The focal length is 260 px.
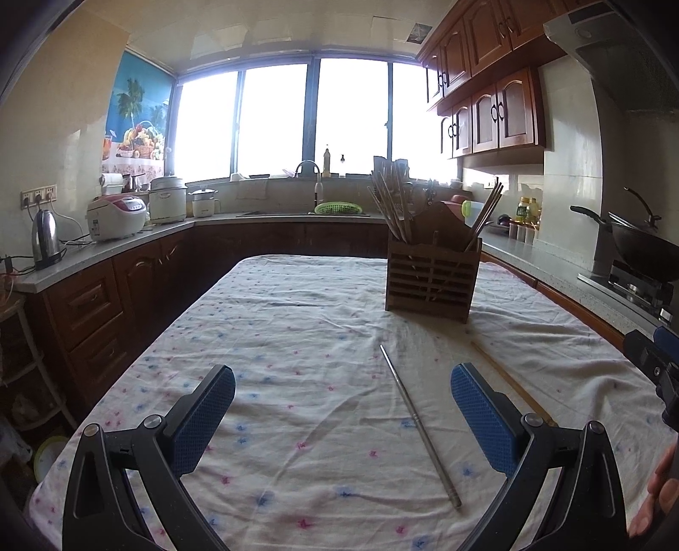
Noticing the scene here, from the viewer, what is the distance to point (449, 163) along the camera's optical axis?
1850 millimetres

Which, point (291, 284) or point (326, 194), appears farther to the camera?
point (326, 194)

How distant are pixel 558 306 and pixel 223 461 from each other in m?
0.64

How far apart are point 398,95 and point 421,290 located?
6.606 feet

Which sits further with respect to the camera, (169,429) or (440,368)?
(440,368)

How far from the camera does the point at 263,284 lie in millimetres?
573

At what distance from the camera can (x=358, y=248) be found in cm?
158.8

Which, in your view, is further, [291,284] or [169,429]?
[291,284]

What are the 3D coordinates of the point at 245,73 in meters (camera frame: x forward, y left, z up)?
(1.603, 0.823, 1.872)

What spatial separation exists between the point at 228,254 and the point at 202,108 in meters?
1.49

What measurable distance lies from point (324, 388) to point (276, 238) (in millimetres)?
1396

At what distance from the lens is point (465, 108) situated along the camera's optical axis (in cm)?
139.2

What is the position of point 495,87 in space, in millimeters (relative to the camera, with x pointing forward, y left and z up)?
(979, -881, 1154)

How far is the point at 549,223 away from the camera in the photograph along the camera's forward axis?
2.823 ft

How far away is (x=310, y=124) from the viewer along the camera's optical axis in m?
1.77

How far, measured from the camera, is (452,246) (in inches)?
14.99

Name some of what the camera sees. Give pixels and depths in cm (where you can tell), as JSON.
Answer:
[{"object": "kettle", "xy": [46, 239]}, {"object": "floral cloth", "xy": [296, 339], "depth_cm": 36.9}, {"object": "counter", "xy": [169, 226]}, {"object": "rice cooker", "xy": [117, 215]}]

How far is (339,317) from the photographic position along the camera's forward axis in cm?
44.1
